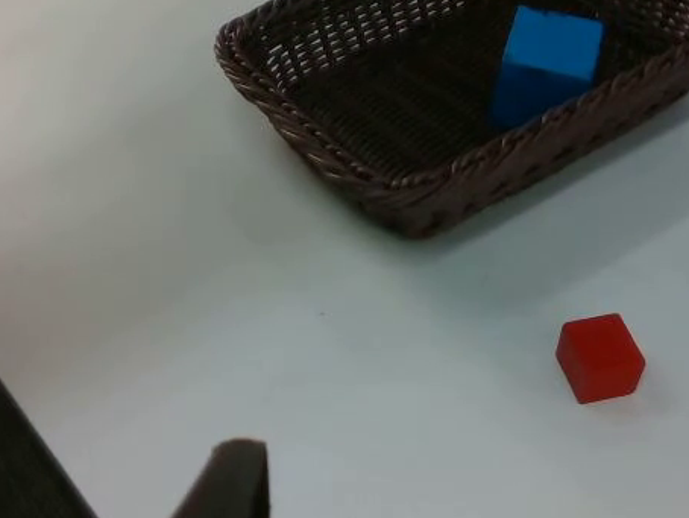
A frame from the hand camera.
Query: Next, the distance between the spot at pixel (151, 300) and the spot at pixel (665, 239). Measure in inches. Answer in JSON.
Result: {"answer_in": 11.2}
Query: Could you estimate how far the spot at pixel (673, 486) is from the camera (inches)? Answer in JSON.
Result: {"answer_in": 16.8}
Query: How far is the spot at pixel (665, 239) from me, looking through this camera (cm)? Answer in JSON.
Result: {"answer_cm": 52.4}
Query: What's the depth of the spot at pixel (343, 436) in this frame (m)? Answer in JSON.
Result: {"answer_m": 0.442}
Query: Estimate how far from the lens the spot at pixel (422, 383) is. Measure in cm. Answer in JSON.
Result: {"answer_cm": 46.2}
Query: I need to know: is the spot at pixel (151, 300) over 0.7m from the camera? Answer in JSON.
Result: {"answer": false}
